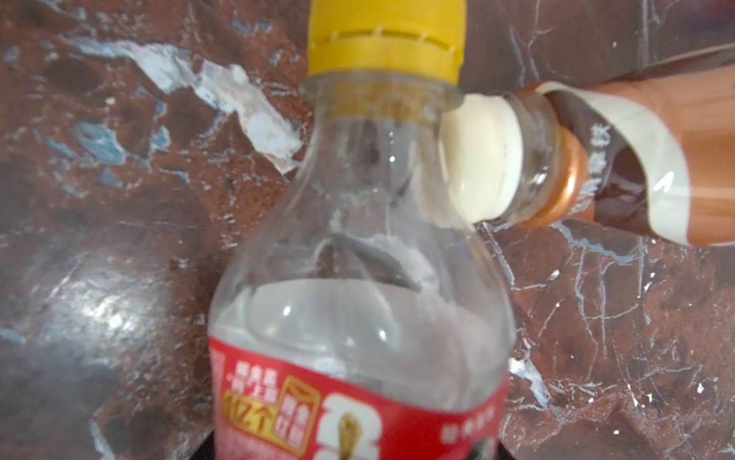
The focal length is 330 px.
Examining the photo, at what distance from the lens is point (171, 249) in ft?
0.287

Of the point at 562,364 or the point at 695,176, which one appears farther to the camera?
the point at 562,364

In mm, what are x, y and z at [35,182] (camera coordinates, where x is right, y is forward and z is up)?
(-79, 75, 11)

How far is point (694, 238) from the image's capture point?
0.342 ft

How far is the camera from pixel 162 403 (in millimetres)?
92

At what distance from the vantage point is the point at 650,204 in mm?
94

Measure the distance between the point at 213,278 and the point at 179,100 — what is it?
4.5 centimetres

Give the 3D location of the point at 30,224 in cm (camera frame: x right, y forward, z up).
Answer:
(-8.1, 7.6, 0.1)

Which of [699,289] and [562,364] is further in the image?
[699,289]

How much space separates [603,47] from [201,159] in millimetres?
146

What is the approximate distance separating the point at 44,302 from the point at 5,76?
0.162 feet

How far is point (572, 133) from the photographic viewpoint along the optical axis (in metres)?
0.084

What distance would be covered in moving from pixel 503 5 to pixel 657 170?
0.066 metres

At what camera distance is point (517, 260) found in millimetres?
131

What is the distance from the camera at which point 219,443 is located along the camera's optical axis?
0.060 metres

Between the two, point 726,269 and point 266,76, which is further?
point 726,269

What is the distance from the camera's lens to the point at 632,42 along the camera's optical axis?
0.135 metres

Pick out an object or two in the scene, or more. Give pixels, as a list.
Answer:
- red-label bottle (360, 358)
